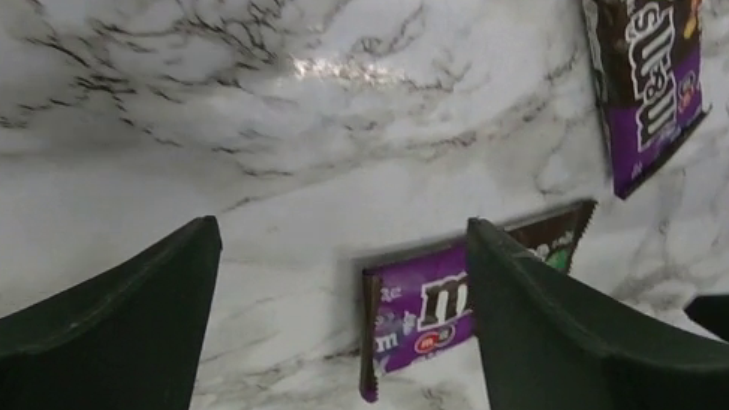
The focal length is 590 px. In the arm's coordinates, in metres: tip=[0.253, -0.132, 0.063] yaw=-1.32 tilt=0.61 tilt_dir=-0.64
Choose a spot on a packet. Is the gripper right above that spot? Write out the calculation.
Packet: pixel (418, 316)
Where the gripper would land: (268, 145)
Gap right in the picture ~ 0.052 m
Gap up in the picture ~ -0.087 m
Picture right, in the arm's axes = (cos(yaw), sin(yaw)) = (cos(-1.32), sin(-1.32)) = (0.248, -0.969)
Picture up, in the arm's axes = (-sin(yaw), cos(yaw)) = (0.969, 0.248)
Move = gap right * picture right + gap up * picture up = 0.052 * (0.248, -0.969) + (-0.087) * (0.969, 0.248) = (-0.071, -0.072) m
Goal = tip + move = (0.253, -0.132) + (-0.071, -0.072) = (0.182, -0.204) m
Length of the move = sqrt((-0.071)**2 + (-0.072)**2) = 0.101 m
Lined up (within 0.02 m)? 0.101 >= 0.02, so no
